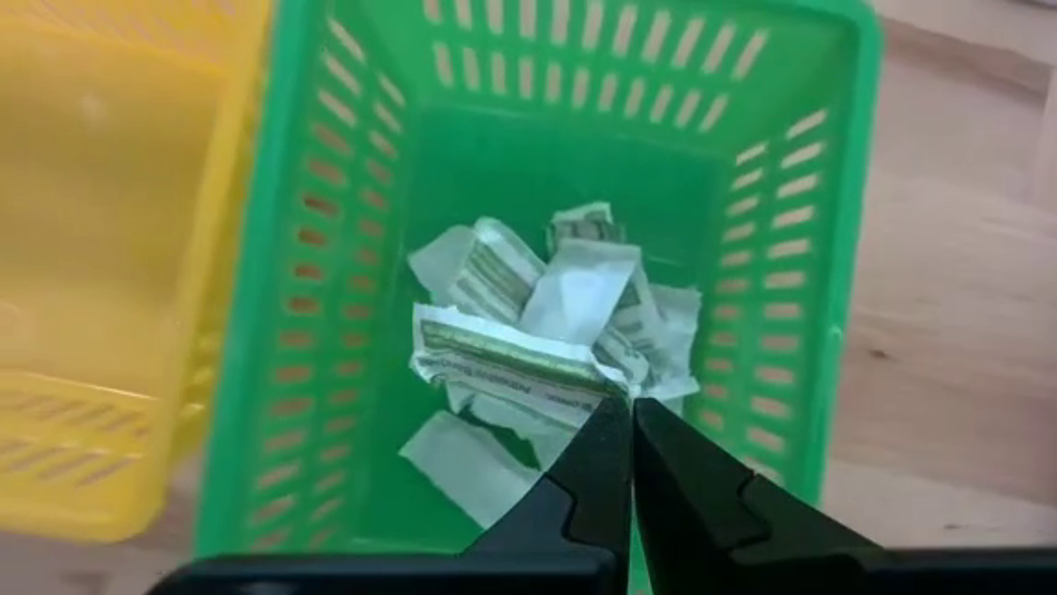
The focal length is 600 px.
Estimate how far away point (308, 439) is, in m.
0.132
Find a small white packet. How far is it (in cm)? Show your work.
Pixel: (538, 371)
Endpoints: (510, 398), (530, 335)
Size in pixels = sqrt((530 - 510)**2 + (398 - 335)**2) = 66 px
Actual size ~ 1.4 cm
Distance = focal length * actual size / size in pixels = 600 * 1.4 / 66 = 12.7 cm
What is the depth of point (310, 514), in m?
0.137
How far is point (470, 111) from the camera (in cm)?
16.3
